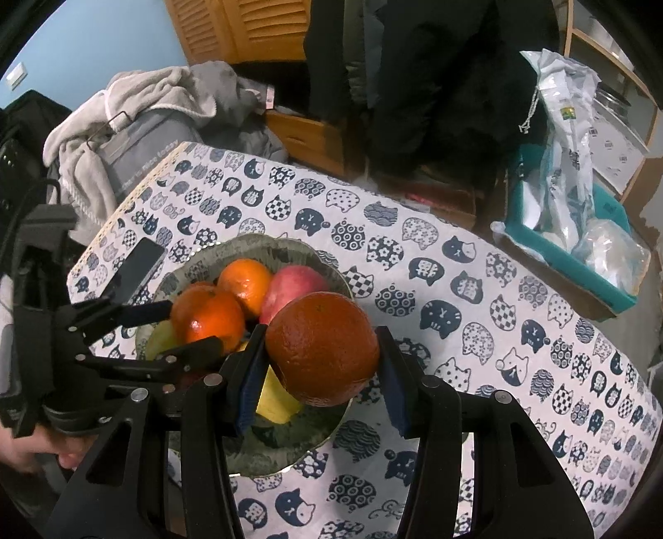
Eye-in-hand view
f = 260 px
[request] Depth of the dimpled orange at (320, 348) from the viewer? In metres, please. Use a full sentence.
[reply] The depth of the dimpled orange at (320, 348) is 0.089 metres.
[request] What's the depth to the surface at (206, 468)? In metres, please. Use a full sentence.
[reply] The image puts the surface at (206, 468) at a depth of 0.042 metres.
[request] I want the depth gap: how far behind the surface at (344, 430) is the surface at (492, 292)? In metres, please. Use a full sentence.
[reply] The range offset of the surface at (492, 292) beyond the surface at (344, 430) is 0.034 metres.
